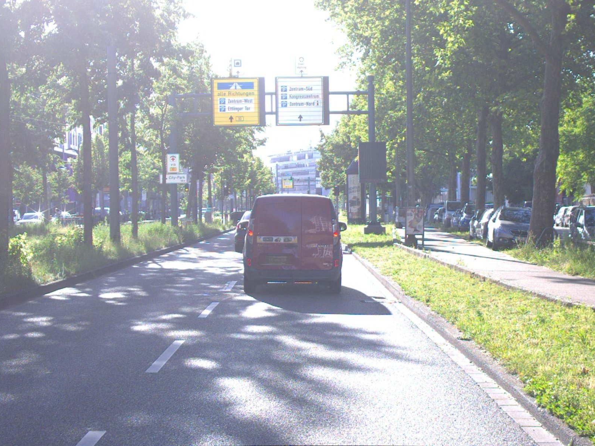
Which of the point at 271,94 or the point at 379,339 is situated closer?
the point at 379,339

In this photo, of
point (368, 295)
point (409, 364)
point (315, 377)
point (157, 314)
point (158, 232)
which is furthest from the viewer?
point (158, 232)

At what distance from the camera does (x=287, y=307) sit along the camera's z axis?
20.0 m

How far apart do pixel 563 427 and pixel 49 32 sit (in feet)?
97.1

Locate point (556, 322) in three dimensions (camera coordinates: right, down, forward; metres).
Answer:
(2.89, 1.10, 14.17)

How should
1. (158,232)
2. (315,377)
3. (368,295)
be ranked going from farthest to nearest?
(158,232)
(368,295)
(315,377)

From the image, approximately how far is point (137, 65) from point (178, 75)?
7.03 ft

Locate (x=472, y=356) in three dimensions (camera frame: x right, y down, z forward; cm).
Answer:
(180, 137, 1309)

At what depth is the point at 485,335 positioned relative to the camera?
13.6m

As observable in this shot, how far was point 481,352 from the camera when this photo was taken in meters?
12.7

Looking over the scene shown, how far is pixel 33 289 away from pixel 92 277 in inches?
172

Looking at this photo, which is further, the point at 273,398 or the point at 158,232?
the point at 158,232

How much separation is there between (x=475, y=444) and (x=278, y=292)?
1490cm

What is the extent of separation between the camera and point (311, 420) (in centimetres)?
912

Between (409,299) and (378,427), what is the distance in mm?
12841

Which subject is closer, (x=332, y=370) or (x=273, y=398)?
(x=273, y=398)

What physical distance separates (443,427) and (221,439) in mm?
1583

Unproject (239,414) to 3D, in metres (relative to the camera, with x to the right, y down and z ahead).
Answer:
(-0.43, 1.41, 9.44)

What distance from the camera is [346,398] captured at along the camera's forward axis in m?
10.2

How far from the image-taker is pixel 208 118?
203 feet

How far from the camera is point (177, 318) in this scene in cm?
1749

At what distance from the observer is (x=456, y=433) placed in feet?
28.4

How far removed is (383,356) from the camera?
1309cm
